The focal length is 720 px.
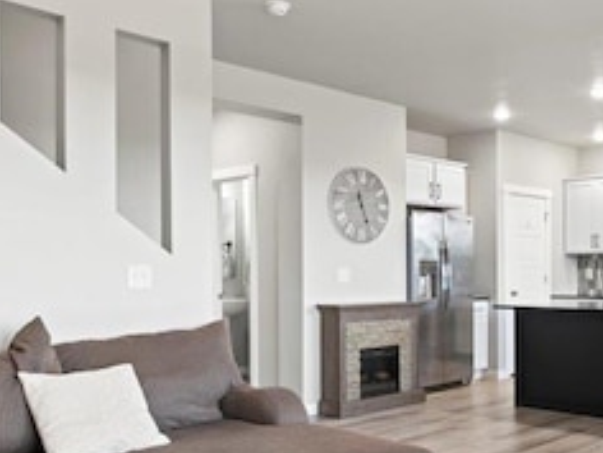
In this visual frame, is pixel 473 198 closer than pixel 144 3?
No

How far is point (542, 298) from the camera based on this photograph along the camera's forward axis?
844 cm

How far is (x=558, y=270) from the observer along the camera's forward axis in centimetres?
873

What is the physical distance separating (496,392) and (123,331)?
4.13 m

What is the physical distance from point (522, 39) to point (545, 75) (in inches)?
37.7

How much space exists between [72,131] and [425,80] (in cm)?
303

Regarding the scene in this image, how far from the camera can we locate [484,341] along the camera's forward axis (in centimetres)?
795

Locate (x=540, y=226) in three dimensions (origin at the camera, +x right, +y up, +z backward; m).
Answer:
(2.95, 0.01, -8.50)

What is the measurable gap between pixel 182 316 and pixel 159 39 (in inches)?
61.2

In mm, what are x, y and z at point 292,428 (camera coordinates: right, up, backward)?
(-15, -914, -3302)

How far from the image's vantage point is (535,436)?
16.3 feet

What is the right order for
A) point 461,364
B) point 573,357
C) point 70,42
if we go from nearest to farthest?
point 70,42 → point 573,357 → point 461,364

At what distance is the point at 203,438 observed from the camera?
3250 millimetres

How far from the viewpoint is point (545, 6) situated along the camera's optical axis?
4.26m

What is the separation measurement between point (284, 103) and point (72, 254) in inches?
105

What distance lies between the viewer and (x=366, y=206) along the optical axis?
660cm

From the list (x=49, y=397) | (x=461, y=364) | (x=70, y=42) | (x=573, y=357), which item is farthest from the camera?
(x=461, y=364)

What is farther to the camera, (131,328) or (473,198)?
(473,198)

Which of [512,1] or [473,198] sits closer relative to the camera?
[512,1]

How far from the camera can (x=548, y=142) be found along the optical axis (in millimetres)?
8642

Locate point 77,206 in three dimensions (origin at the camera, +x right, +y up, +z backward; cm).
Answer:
(-107, 9, -407)

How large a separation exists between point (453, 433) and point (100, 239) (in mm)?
2801

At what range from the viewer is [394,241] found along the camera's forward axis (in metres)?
6.79
